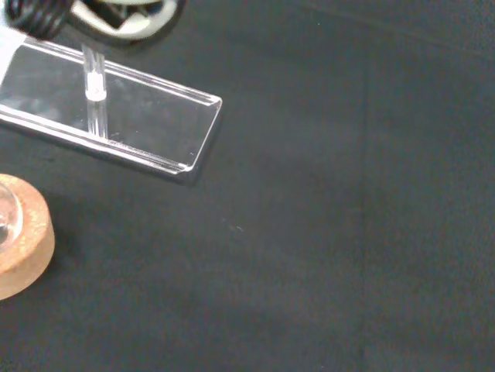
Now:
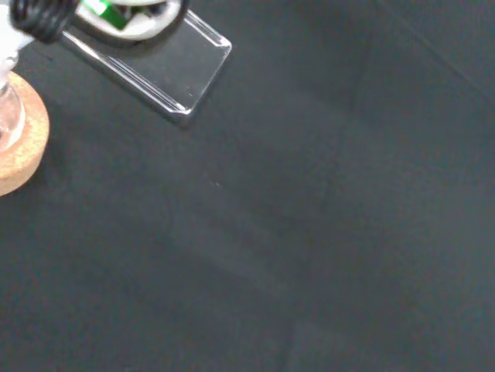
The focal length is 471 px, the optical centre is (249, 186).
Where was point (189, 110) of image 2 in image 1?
[192, 166]
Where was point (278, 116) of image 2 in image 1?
[286, 148]
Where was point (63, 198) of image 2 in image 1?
[81, 280]
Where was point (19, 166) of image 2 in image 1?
[24, 254]
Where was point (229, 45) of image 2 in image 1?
[219, 100]
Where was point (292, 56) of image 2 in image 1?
[287, 92]
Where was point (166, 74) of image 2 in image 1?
[163, 142]
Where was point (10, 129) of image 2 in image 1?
[13, 225]
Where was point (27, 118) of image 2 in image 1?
[26, 211]
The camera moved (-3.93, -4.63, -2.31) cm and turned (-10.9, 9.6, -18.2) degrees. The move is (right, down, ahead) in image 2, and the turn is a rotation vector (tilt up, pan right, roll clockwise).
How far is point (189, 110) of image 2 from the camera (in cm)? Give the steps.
In image 1: (192, 166)
Lens distortion: small
Corrected for the turn = (192, 166) rotated by (10.9, -9.6, 18.2) degrees = (132, 42)
Disparity in y = 42 - 110 = -68 px
Pixels from centre = 42 - 186 = -144 px
Depth = (focal length * move down - pixels from centre * move ahead) / disparity = (471 * (-4.63) - (-144) * (-2.31)) / (-68) = (-2180.73 - 332.64) / (-68) = -2513.37 / (-68) = 37.0 cm
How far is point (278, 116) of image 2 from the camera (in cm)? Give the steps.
In image 1: (286, 148)
Lens distortion: small
Corrected for the turn = (286, 148) rotated by (10.9, -9.6, 18.2) degrees = (233, 58)
Disparity in y = 58 - 116 = -58 px
Pixels from centre = 58 - 186 = -128 px
Depth = (focal length * move down - pixels from centre * move ahead) / disparity = (471 * (-4.63) - (-128) * (-2.31)) / (-58) = (-2180.73 - 295.68) / (-58) = -2476.41 / (-58) = 42.7 cm
